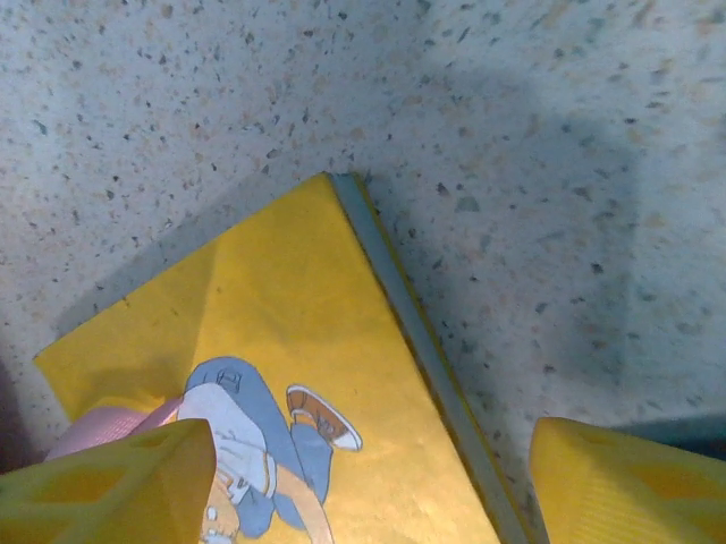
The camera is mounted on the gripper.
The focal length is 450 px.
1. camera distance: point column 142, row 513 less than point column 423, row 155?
yes
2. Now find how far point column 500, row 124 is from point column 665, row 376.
It comes to 6.7 cm.
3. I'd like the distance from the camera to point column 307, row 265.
I'd say 10.5 cm.
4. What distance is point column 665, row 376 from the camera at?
I'd say 9.7 cm.
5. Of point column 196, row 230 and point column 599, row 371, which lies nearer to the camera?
Pretty sure it's point column 599, row 371.
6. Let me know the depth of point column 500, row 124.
Depth: 9.9 cm.
